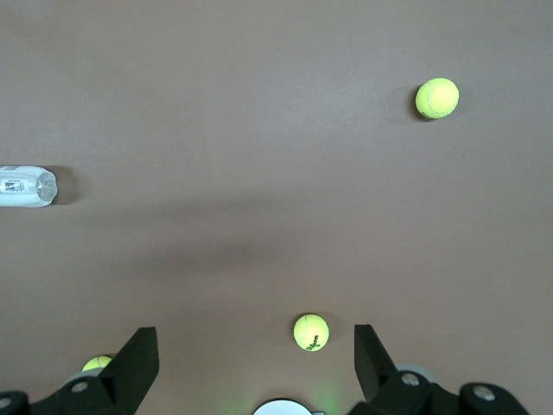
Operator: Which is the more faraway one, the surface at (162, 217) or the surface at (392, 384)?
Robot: surface at (162, 217)
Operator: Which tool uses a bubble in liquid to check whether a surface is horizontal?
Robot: A spirit level
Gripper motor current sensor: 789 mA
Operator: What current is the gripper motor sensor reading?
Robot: The gripper motor current sensor reads 789 mA.
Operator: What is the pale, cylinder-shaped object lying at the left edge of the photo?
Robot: It looks like a plastic bottle lying on its side.
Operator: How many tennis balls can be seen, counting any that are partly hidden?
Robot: Three tennis balls can be seen.
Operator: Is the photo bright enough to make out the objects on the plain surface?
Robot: Yes, the lighting is bright enough to see the objects clearly.
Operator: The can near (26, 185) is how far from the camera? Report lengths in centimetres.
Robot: 57.2
